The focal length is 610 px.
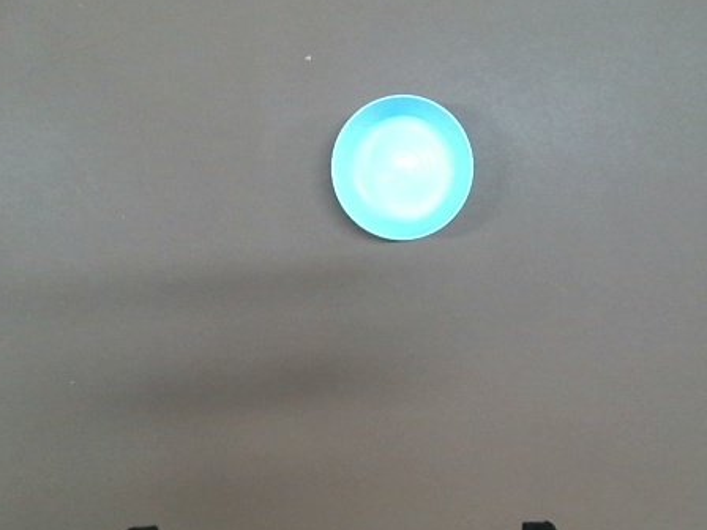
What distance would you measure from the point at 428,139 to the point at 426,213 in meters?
0.065

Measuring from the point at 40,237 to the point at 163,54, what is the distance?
0.209 m

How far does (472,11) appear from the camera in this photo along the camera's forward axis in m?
0.540

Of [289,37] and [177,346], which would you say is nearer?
[289,37]

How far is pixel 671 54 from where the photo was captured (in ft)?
1.730

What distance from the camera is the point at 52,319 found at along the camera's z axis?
0.604 m

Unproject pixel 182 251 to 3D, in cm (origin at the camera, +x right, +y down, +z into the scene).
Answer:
(-16.1, -1.2, 58.6)

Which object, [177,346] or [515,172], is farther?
[177,346]

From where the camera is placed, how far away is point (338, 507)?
60.0 centimetres

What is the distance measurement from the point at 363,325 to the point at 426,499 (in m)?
0.187

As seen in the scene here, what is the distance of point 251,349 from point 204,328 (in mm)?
50

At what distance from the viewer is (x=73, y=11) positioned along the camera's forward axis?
568mm

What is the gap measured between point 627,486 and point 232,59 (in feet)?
1.805

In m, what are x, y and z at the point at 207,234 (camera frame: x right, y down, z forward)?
(-0.136, -0.028, 0.582)

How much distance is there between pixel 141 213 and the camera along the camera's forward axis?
0.585 m

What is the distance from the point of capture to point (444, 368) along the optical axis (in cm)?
57.6

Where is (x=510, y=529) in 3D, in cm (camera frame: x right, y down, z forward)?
(15.8, 26.5, 58.7)

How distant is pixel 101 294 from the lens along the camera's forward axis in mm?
597

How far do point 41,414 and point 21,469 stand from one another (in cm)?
6.6

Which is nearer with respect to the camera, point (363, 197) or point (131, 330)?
point (363, 197)

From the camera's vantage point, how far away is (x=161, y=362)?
1.967 feet
